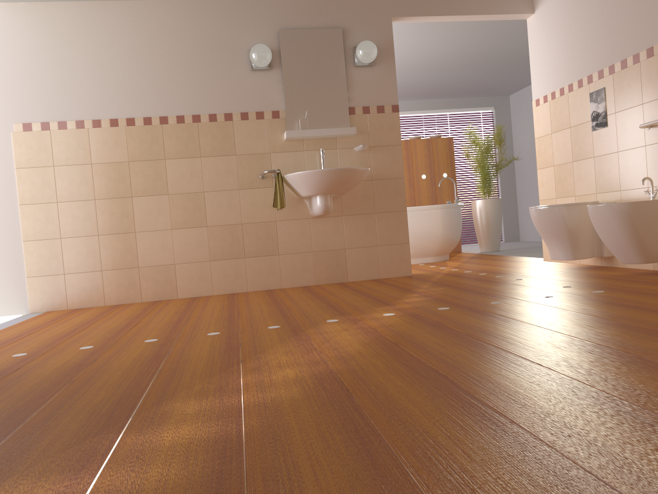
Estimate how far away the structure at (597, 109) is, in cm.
407.6
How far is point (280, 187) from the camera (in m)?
4.27
